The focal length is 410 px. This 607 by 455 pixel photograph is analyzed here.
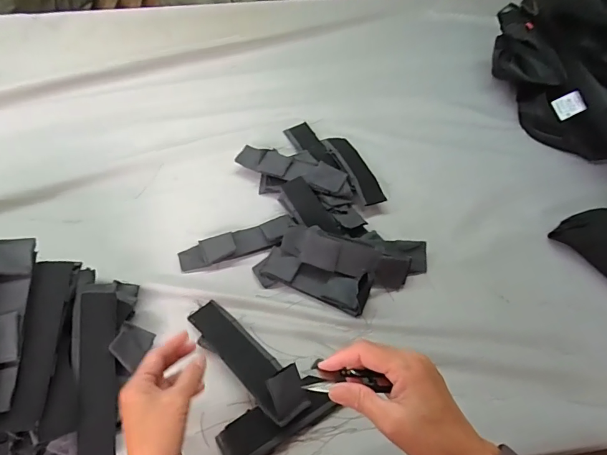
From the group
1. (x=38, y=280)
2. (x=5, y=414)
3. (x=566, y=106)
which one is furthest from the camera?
(x=566, y=106)

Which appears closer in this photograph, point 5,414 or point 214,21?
point 5,414

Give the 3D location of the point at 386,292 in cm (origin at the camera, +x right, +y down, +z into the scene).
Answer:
(11.7, 9.1, 57.5)

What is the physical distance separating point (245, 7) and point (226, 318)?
93.5 centimetres

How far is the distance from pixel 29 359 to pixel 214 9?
3.316 ft

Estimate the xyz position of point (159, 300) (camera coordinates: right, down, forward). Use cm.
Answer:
(-20.0, 10.1, 56.1)

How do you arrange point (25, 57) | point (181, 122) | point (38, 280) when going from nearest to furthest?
point (38, 280), point (181, 122), point (25, 57)

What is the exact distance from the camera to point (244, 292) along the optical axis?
575 millimetres

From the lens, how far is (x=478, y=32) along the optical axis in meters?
0.942

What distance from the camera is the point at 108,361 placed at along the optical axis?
1.562ft

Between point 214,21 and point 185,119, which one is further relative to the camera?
point 214,21

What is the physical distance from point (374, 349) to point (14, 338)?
0.375 meters

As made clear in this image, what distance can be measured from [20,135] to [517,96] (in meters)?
0.988

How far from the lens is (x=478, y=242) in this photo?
2.008ft

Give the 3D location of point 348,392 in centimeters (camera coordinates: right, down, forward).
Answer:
(3.7, 13.4, 32.9)

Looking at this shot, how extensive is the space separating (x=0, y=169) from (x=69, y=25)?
0.586m

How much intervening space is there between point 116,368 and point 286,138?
1.593 ft

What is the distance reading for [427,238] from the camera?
62.0cm

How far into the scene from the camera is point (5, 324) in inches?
16.94

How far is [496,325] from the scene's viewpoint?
1.832 feet

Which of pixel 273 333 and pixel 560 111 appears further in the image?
pixel 560 111

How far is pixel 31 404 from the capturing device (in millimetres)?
413

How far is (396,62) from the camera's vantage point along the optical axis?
96.9 cm
